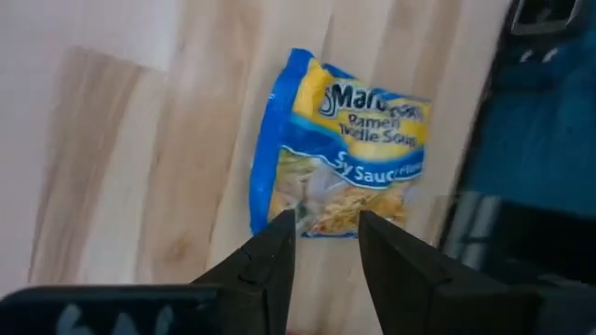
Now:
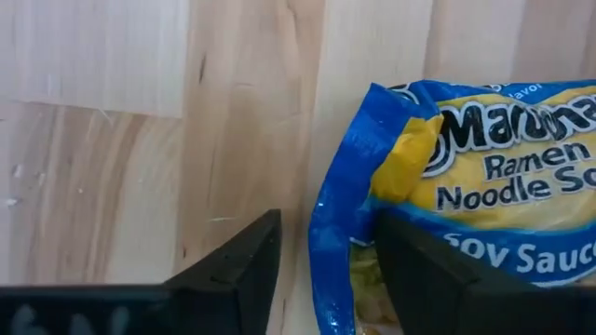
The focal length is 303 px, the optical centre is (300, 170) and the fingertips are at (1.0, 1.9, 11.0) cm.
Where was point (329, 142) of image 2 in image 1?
[259, 96]
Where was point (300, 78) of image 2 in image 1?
[241, 62]
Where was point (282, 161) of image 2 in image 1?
[226, 112]
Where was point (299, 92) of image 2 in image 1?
[240, 71]
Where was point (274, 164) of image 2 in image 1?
[220, 112]
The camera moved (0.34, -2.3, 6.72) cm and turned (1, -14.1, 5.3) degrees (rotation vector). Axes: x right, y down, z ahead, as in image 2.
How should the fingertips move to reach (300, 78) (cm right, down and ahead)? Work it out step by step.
In image 1: (241, 62)
Lens distortion: small
Without the rotation = (241, 62) rotated by (-1, 14.1, -5.3) degrees = (307, 72)
Parallax in x = 307 − 300 = 7 px, too small to triangulate
Estimated depth ≈ 9.2 cm
Right of the camera = (x − centre x) × depth ÷ focal length = (300 − 300) × 9.2 ÷ 303 = 0.0 cm
Down from the camera = (y − centre y) × depth ÷ focal length = (78 − 170) × 9.2 ÷ 303 = -2.8 cm
From the fingertips = (right, down, depth) − fingertips = (0.0, -2.8, 9.2) − (1.0, 1.9, 11.0) = (-1.0, -4.7, -1.8) cm
Between the fingers? no
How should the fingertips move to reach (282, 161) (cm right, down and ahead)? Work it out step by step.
In image 1: (226, 112)
Lens distortion: small
Without the rotation = (226, 112) rotated by (-1, 14.1, -5.3) degrees = (297, 123)
Parallax in y = 123 − 161 = -38 px
Pixels from centre = 123 − 170 = -47 px
Depth = (focal length × move down − pixels from centre × move ahead) ÷ parallax = (303 × (-2.3) − (-47) × 6.72) ÷ (-38) = (-696.9 − (-315.84)) ÷ (-38) = -381.06 ÷ (-38) = 10.0 cm
Right of the camera = (x − centre x) × depth ÷ focal length = (282 − 300) × 10.0 ÷ 303 = -0.6 cm
Down from the camera = (y − centre y) × depth ÷ focal length = (161 − 170) × 10.0 ÷ 303 = -0.3 cm
From the fingertips = (right, down, depth) − fingertips = (-0.6, -0.3, 10.0) − (1.0, 1.9, 11.0) = (-1.6, -2.2, -1.0) cm
Between the fingers? no
